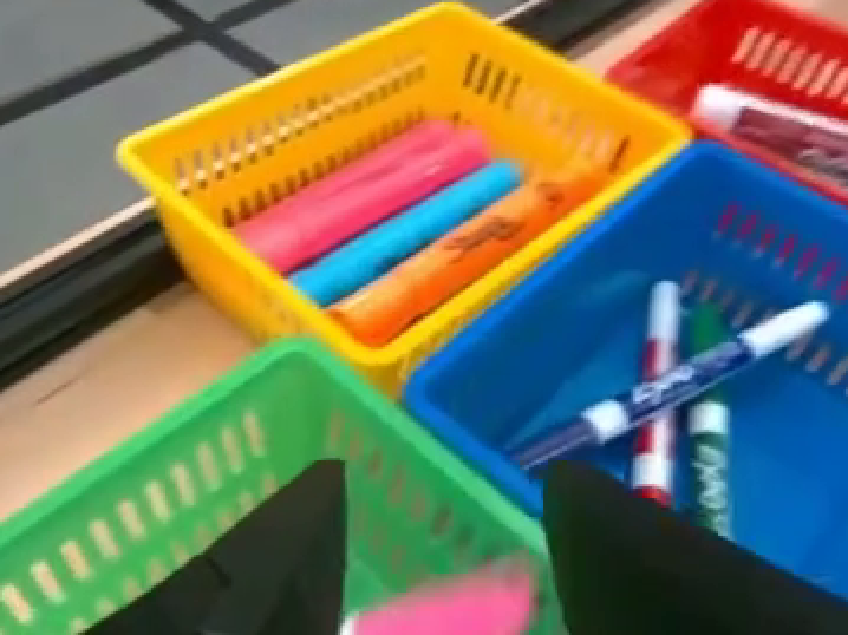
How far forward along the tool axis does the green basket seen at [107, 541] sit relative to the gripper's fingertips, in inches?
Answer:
1.9 inches
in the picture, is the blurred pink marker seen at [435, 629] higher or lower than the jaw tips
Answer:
Lower
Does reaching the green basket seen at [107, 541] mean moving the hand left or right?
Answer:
Left
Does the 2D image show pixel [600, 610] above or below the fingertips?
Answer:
Below
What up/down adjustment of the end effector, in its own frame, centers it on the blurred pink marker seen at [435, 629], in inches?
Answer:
2.0 inches down
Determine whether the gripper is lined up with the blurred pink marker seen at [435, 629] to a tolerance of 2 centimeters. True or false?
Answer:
False
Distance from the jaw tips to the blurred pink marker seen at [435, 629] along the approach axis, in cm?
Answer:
3.5 centimeters
